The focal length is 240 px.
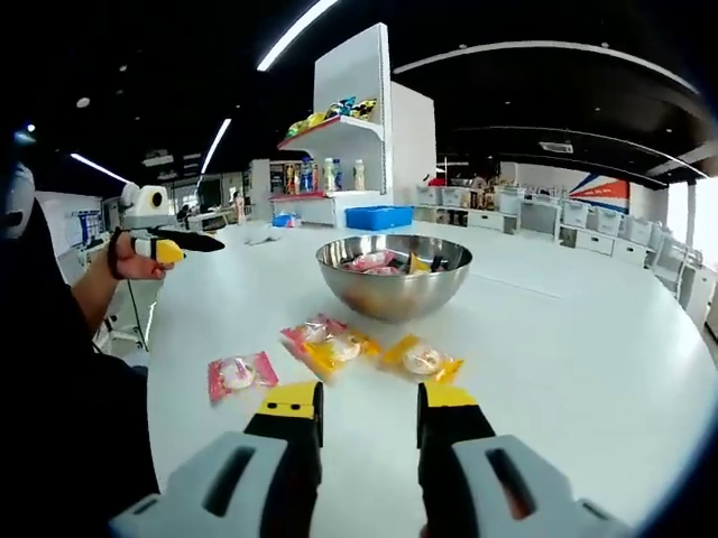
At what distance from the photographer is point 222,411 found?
15.1cm

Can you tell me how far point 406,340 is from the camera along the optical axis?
9.46 inches

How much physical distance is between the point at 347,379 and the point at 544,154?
7128mm

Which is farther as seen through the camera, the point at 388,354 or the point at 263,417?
the point at 388,354

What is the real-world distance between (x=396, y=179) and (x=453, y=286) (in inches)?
111.55

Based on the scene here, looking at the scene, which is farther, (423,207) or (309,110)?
(309,110)

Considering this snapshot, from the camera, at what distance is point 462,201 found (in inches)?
94.31

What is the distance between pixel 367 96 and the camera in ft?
3.627

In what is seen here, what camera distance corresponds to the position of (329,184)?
3.588ft

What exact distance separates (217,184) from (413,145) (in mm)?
6295

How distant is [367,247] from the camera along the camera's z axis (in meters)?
0.384

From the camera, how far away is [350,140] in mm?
1220

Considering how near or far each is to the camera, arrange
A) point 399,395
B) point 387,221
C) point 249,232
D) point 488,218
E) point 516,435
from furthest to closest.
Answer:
point 488,218 > point 249,232 > point 387,221 > point 399,395 > point 516,435

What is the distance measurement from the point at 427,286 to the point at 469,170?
6712 mm

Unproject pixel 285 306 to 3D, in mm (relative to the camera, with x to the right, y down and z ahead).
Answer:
(-130, 57, 348)

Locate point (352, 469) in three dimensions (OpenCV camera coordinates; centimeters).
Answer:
(-1.1, 13.4, 11.7)

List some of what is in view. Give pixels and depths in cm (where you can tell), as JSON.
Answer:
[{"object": "steel bowl", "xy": [393, 296], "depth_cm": 22.8}, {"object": "white shelf", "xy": [337, 156]}, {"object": "white table", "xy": [583, 336]}, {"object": "blue bin", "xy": [378, 216], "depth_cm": 95.5}]

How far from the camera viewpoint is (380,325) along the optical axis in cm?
29.7
